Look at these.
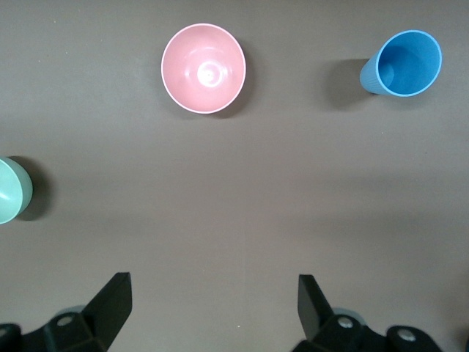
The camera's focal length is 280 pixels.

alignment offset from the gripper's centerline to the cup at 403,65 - Right 10.7 in, up 7.9 in
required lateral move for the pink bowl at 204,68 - Left
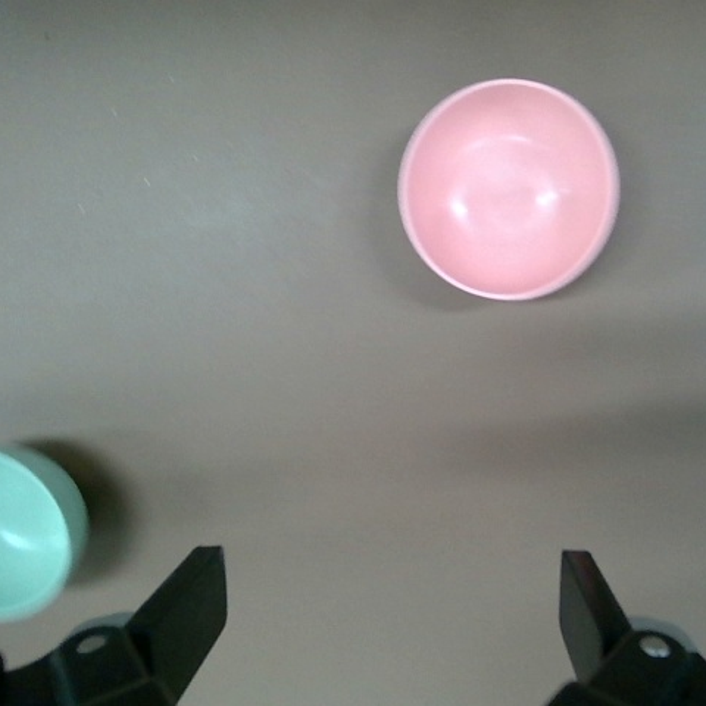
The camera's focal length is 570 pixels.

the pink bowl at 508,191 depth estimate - 15.7 in
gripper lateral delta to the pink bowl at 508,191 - Right 2.5 in
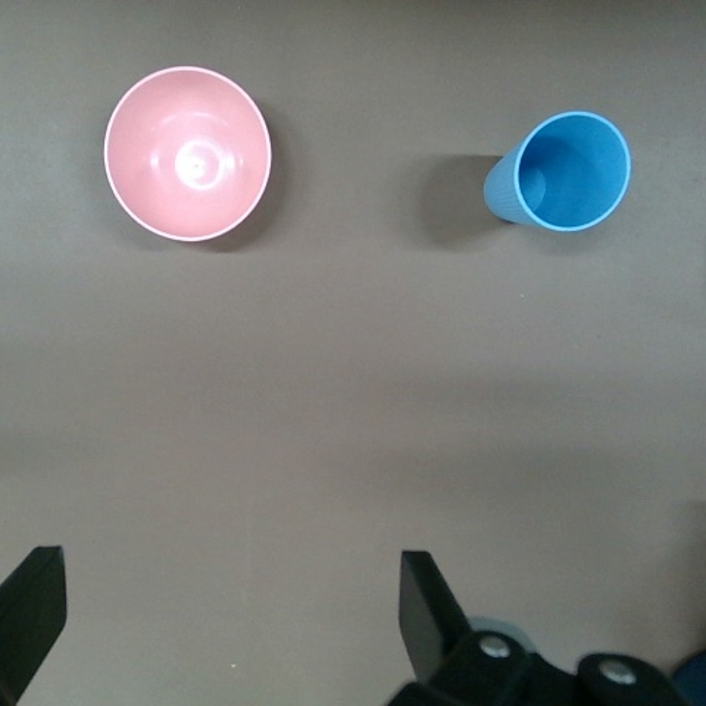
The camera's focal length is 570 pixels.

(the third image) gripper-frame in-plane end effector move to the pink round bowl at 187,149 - Left 2.5 in, up 7.9 in
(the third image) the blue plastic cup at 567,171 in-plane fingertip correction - Right 10.0 in, up 6.9 in
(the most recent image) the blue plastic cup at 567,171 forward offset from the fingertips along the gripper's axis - 12.8 in
